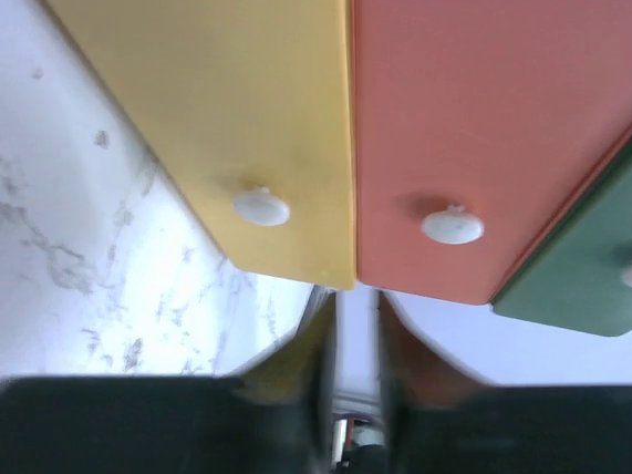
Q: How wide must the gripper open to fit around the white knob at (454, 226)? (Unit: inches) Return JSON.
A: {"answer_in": 0.6}
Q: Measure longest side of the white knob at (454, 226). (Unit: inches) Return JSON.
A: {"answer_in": 0.8}
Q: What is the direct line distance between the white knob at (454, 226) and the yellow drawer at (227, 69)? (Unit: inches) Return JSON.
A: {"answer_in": 3.4}
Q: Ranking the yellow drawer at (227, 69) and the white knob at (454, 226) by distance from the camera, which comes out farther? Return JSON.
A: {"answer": "white knob"}
